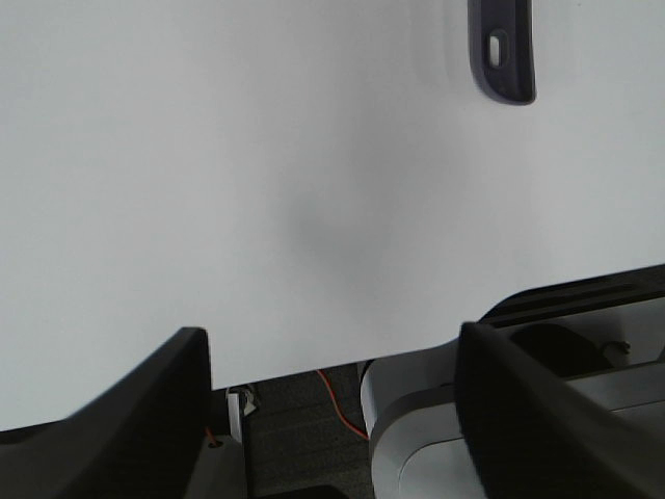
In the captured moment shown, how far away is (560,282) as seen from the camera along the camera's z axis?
0.300 metres

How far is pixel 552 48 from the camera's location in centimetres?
29.3

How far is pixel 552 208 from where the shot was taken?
29.9 centimetres

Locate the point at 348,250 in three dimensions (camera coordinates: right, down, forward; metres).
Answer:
(0.011, 0.014, 0.305)

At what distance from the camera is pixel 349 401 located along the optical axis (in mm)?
1224

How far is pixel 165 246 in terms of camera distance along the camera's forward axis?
30.9cm

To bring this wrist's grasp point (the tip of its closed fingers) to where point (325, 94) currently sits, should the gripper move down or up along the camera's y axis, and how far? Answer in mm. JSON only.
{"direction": "up", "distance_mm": 109}

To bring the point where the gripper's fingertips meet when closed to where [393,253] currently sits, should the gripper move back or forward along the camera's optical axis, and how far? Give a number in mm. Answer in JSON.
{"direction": "forward", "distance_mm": 182}

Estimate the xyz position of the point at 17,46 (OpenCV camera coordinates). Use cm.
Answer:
(-18.1, -10.4, 29.9)

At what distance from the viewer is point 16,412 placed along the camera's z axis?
318 mm

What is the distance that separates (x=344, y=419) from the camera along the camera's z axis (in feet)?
4.028

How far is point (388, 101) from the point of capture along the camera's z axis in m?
0.297

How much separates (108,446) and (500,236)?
10.41 inches

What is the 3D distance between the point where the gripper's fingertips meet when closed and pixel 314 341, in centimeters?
19.0

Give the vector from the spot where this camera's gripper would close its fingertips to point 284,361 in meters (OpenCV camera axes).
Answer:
(-0.028, 0.049, 0.187)

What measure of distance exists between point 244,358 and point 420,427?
12.52 inches

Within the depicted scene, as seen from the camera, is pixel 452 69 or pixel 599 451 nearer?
pixel 599 451

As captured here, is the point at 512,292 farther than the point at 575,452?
Yes

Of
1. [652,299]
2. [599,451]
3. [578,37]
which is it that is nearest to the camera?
[599,451]

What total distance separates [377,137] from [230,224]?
0.332 feet

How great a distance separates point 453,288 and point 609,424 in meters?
0.228

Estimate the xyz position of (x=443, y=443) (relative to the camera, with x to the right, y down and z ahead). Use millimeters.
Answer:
(120, 232, 553)

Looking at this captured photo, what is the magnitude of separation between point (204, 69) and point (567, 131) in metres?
0.212

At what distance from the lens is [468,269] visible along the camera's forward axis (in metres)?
0.302

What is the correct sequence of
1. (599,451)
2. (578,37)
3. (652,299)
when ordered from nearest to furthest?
(599,451)
(578,37)
(652,299)

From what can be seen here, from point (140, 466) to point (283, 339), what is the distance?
23.0 centimetres
